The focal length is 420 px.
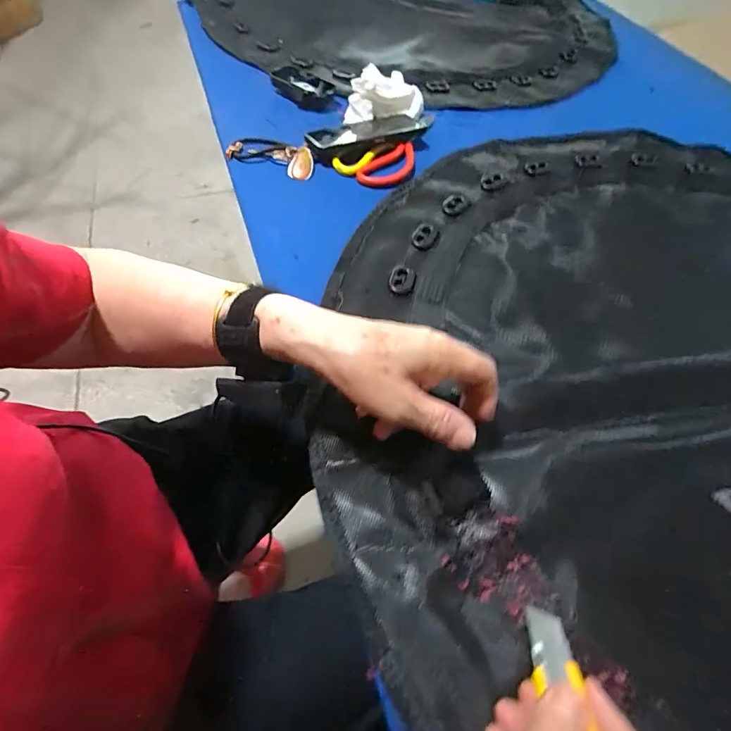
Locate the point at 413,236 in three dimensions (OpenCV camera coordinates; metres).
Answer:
(0.058, -0.154, 0.502)

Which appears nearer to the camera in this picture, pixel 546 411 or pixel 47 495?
pixel 47 495

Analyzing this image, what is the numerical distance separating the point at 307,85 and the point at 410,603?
2.334ft

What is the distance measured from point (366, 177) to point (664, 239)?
0.387 m

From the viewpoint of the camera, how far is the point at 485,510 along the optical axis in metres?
0.318

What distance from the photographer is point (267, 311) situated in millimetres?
290

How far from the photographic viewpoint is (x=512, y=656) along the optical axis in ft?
0.895

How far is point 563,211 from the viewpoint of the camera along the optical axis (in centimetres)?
55.6

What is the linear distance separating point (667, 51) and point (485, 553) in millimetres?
1147

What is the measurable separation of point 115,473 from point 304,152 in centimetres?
44.4

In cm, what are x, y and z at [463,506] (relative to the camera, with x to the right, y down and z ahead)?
(7.5, 10.8, 32.1)

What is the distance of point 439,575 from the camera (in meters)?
0.299

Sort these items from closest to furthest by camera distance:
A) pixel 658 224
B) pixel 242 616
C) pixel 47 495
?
1. pixel 47 495
2. pixel 242 616
3. pixel 658 224

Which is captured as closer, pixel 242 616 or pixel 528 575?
pixel 528 575

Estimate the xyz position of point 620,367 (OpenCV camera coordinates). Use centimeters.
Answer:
(25.2, 0.2, 41.6)

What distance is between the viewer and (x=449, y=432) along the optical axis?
287 millimetres

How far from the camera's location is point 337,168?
571mm

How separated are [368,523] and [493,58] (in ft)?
3.027

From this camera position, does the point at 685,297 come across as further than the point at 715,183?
No

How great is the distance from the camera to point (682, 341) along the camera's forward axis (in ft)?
1.426

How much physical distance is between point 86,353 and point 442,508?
0.318m

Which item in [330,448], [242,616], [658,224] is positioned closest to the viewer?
[330,448]

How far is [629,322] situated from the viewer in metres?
0.447
